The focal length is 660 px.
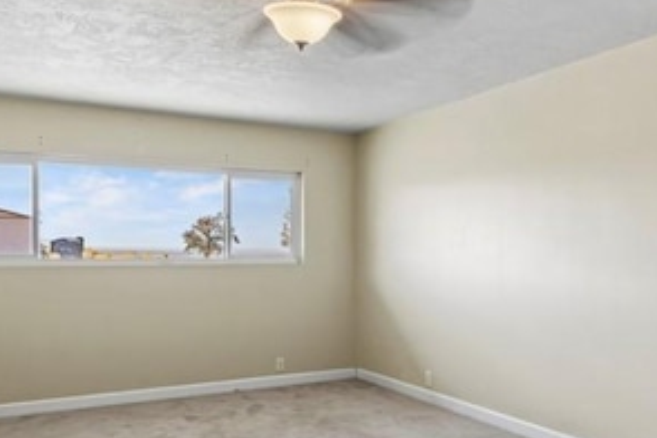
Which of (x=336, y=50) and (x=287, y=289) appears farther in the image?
(x=287, y=289)

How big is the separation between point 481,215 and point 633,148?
1.25 meters

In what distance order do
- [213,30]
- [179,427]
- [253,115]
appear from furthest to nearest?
[253,115]
[179,427]
[213,30]

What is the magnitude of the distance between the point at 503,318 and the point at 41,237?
3410 millimetres

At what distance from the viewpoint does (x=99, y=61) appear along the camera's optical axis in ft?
12.6

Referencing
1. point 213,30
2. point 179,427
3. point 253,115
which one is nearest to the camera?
point 213,30

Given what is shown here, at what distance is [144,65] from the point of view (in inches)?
155

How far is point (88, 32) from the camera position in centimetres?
336

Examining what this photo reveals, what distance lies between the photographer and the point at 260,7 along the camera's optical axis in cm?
304

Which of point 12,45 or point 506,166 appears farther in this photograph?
point 506,166

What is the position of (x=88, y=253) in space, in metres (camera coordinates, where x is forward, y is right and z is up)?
(5.11, -1.86, -0.28)

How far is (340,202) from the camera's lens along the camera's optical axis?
20.0 feet

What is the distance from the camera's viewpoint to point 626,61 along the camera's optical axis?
3.68 meters

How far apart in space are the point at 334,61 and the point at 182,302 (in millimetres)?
2513

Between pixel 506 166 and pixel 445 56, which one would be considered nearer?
pixel 445 56

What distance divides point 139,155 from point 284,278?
161 centimetres

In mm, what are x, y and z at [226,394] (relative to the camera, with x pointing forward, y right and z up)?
(5380, -840, -1458)

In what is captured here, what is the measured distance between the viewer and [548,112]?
13.7 ft

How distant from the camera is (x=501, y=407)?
4446mm

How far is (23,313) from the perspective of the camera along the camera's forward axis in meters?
4.78

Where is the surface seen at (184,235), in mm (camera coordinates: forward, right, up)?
(5492, -1199, -150)

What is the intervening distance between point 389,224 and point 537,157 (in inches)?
66.6

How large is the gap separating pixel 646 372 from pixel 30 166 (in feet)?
14.2
